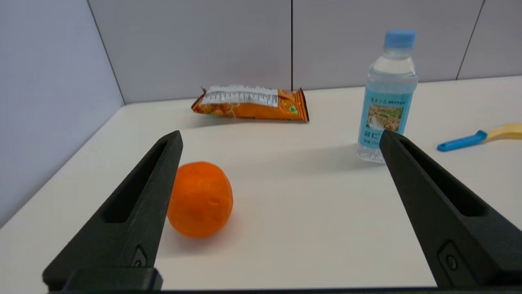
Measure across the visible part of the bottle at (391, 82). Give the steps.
True span ≈ 17.4 cm
Edge pixels: (374, 161), (403, 29)
Span in the image = √((403 - 374)² + (161 - 29)²) = 135 px
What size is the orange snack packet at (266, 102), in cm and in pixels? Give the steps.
True span ≈ 21.2 cm
Edge pixels: (197, 99), (305, 105)
Span in the image = √((305 - 197)² + (105 - 99)²) = 108 px
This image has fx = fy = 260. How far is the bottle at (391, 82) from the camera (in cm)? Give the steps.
Depth = focal length × true span / span in the image = 260 × 17.4 / 135 = 33.5 cm
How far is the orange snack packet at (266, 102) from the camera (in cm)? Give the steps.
Depth = focal length × true span / span in the image = 260 × 21.2 / 108 = 51.0 cm
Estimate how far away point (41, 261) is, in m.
0.275
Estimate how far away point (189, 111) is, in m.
0.575
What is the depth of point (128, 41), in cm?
56.2
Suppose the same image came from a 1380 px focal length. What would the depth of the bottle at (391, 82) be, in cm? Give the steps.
Depth = focal length × true span / span in the image = 1380 × 17.4 / 135 = 177.9 cm
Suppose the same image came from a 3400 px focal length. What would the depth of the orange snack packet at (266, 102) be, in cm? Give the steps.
Depth = focal length × true span / span in the image = 3400 × 21.2 / 108 = 667.4 cm
